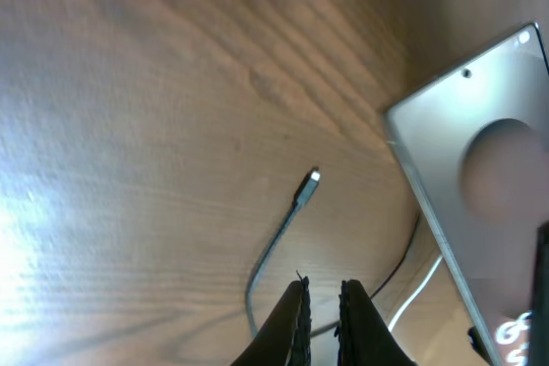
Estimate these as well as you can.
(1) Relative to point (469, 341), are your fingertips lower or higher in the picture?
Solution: Higher.
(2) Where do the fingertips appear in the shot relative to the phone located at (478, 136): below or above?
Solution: Below.
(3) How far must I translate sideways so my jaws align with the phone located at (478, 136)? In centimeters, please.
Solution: 6.7 centimeters right.
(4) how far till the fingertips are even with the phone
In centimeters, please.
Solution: 6.1 centimeters.
